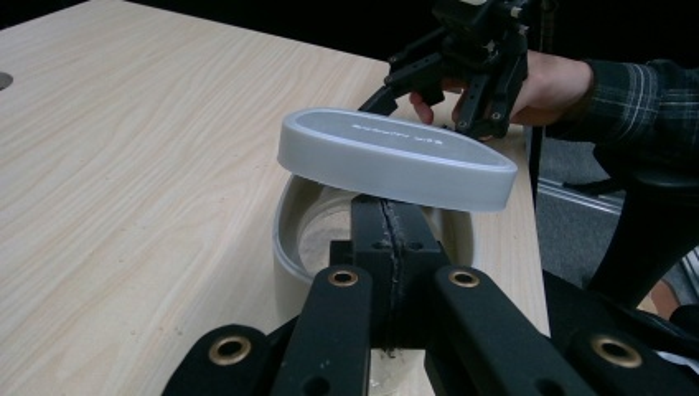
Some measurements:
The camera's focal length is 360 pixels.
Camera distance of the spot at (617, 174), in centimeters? 33.3 centimeters
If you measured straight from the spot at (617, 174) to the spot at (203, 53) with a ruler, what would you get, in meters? 0.459 meters
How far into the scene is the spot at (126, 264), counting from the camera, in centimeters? 22.1 centimeters
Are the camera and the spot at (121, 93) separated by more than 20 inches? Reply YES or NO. NO
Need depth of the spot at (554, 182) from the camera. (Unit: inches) 50.7 inches
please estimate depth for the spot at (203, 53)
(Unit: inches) 16.6 inches
